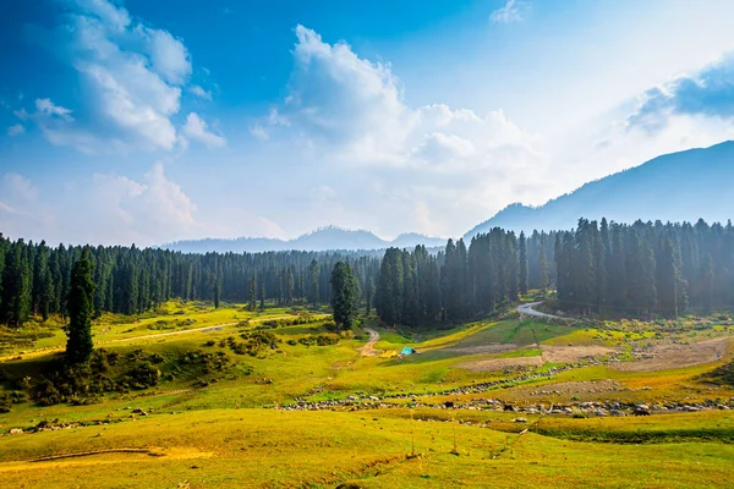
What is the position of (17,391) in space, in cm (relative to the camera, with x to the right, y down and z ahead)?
(-4415, 1863, 4816)

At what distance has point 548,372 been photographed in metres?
57.9

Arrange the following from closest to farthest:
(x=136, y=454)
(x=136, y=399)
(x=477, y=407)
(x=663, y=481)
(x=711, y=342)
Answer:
1. (x=663, y=481)
2. (x=136, y=454)
3. (x=477, y=407)
4. (x=136, y=399)
5. (x=711, y=342)

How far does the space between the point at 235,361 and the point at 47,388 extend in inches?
965

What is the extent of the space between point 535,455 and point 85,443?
31454mm

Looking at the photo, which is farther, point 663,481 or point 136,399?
point 136,399

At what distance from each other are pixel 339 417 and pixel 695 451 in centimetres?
2612

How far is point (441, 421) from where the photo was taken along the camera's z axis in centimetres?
3647

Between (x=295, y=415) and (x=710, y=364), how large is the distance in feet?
192

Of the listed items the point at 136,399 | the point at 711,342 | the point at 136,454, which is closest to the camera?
the point at 136,454

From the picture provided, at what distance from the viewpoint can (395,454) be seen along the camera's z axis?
78.9ft

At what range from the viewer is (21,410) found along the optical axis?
45781mm

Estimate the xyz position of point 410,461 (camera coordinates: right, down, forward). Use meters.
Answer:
(2.52, 12.62, 22.14)

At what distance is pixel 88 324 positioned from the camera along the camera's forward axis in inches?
2237

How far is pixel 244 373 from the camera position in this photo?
2419 inches

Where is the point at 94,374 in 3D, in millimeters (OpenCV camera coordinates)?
(-39027, 18680, 54625)

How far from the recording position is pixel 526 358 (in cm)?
6544

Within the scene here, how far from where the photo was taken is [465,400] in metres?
45.8

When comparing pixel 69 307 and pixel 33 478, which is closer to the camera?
pixel 33 478

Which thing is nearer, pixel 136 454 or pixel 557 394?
pixel 136 454

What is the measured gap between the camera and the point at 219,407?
46.3 metres

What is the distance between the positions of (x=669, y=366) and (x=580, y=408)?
92.3ft

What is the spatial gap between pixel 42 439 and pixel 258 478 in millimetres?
23619
